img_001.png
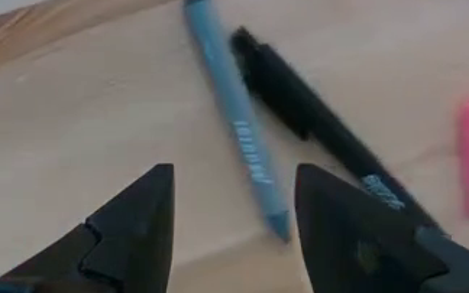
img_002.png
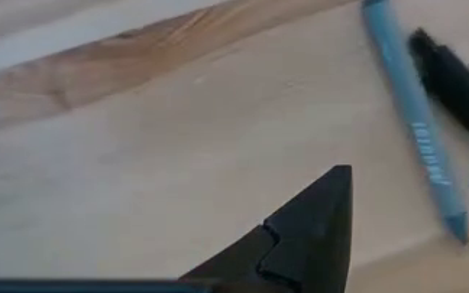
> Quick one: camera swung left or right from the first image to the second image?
Left
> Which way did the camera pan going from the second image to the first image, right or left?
Right
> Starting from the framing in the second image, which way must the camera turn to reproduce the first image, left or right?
Right
